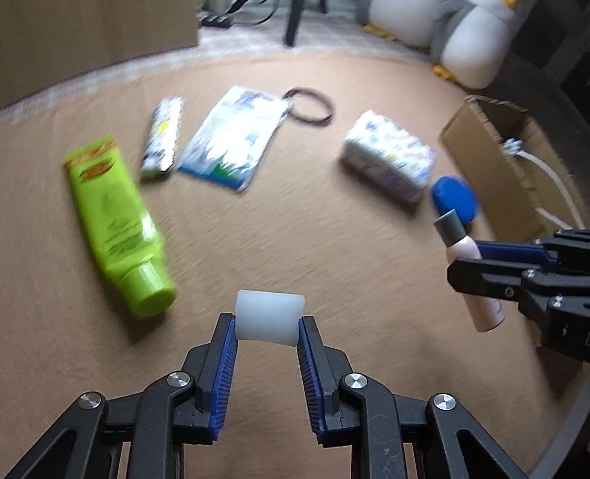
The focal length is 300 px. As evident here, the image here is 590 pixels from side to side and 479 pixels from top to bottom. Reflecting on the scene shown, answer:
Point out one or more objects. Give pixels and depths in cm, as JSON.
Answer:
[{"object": "tan mat", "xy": [23, 302], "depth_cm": 13.6}, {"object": "small white block", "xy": [269, 316], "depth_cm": 11.5}]

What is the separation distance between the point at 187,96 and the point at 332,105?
141 mm

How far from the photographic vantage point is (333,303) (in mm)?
189

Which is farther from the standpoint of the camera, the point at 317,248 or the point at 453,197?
the point at 453,197

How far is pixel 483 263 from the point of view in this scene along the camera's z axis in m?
0.124

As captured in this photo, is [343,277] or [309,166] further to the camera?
[309,166]

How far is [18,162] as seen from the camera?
0.176 metres

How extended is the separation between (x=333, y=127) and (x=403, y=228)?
111 millimetres

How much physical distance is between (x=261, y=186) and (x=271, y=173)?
0.015 m

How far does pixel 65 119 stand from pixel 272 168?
209 millimetres

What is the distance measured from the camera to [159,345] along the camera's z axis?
0.501 ft

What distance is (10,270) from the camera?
14.1cm

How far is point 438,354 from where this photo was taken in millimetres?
189

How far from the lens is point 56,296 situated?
14.6cm

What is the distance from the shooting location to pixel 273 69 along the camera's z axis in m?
0.288

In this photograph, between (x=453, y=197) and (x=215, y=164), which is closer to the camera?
(x=215, y=164)

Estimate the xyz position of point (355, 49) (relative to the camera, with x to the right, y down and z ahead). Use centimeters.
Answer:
(9.3, -27.3, 36.3)

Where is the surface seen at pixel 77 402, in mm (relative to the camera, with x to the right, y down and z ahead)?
(-56, 43, 55)
